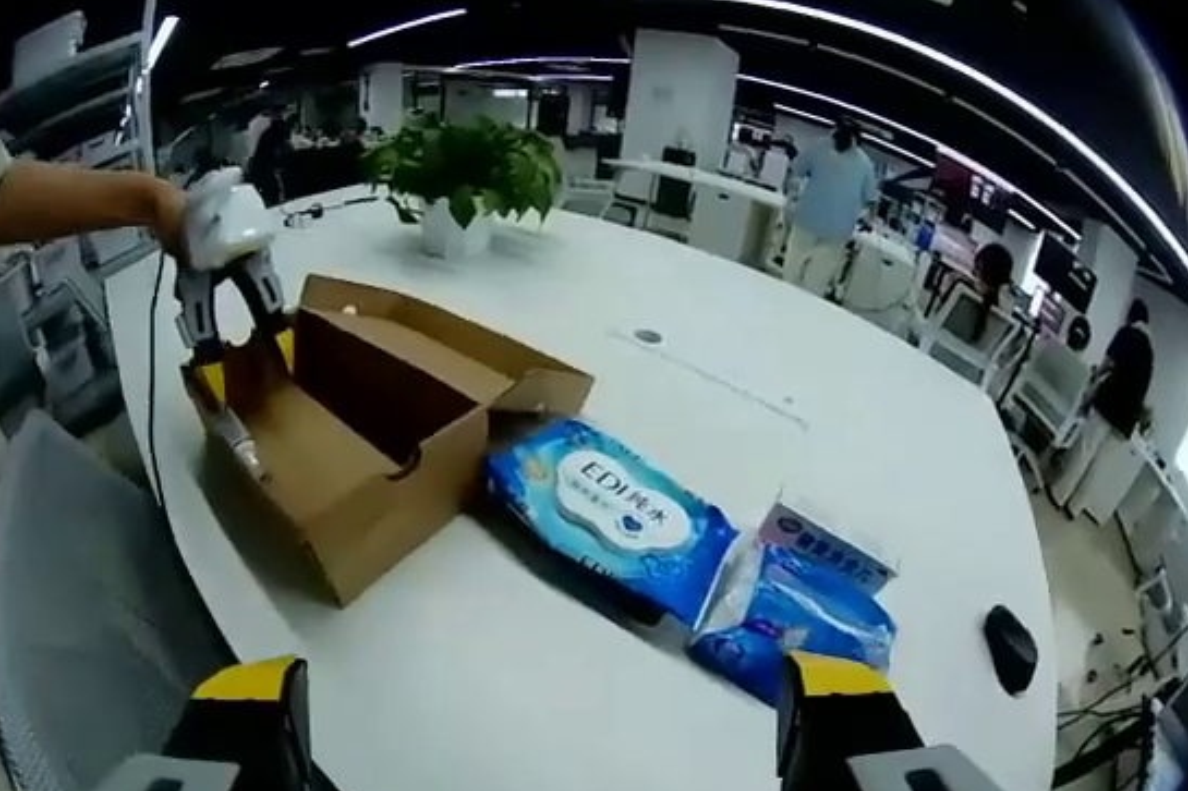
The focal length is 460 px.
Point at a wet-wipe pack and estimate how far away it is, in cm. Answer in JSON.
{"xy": [609, 519], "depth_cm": 31.5}
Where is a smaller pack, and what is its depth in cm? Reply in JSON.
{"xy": [796, 606], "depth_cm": 25.0}
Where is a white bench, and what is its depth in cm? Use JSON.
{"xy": [561, 755], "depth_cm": 23.1}
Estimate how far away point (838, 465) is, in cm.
44.1
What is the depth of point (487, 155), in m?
0.658
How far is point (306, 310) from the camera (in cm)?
43.0
